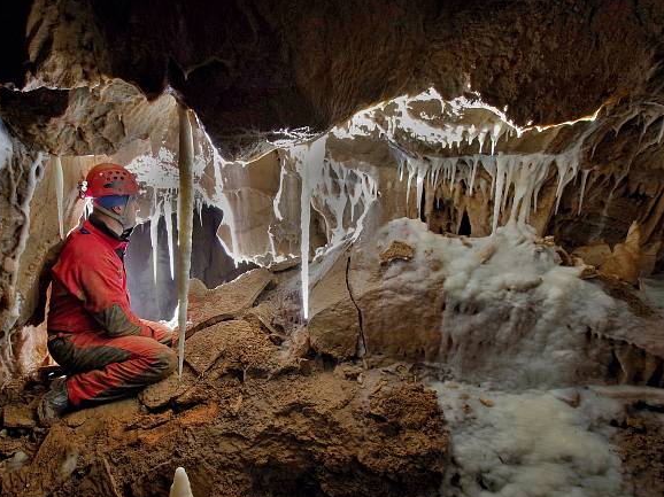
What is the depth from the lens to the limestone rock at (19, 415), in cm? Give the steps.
Edges: (1, 417), (34, 417)
Actual span across the view ~ 25.6 cm
Apparent span = 34 - 1 = 33 px
Focal length ~ 410 px
Depth = focal length * actual span / apparent span = 410 * 25.6 / 33 = 318.1 cm
